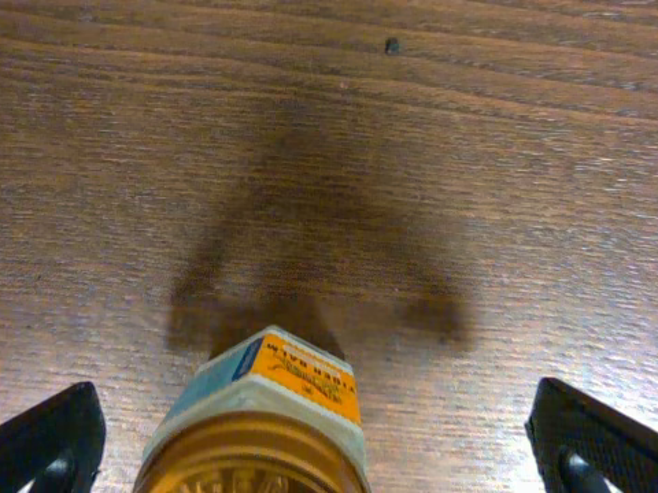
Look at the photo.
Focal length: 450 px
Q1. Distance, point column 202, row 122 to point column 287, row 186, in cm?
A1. approximately 2.6 centimetres

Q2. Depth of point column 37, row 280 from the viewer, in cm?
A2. approximately 11.1 centimetres

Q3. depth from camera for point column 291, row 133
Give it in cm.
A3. approximately 10.7 centimetres

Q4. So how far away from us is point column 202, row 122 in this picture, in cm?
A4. approximately 10.7 centimetres

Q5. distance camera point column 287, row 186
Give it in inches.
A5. approximately 4.3 inches

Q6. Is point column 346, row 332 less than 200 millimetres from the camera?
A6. yes

